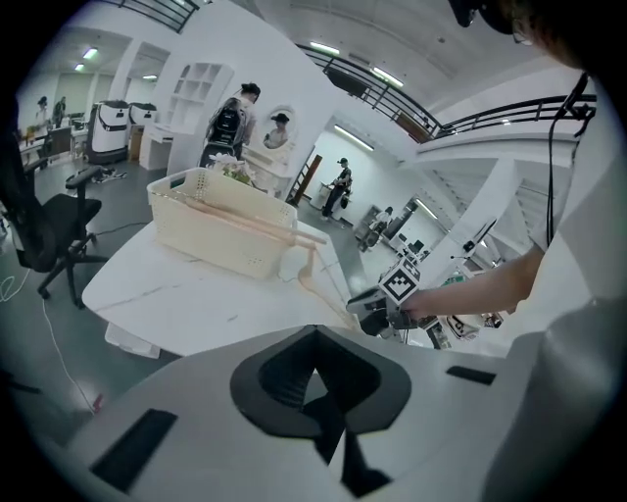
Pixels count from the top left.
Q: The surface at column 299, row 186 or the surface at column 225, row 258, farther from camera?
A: The surface at column 299, row 186.
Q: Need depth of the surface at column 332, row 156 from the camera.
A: Approximately 11.7 ft.
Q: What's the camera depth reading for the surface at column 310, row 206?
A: Approximately 13.4 ft.
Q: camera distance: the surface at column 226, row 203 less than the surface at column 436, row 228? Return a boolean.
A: True
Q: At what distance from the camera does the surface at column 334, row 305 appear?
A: Approximately 1.5 ft.
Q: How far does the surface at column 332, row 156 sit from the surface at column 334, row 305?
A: Approximately 13.8 ft.
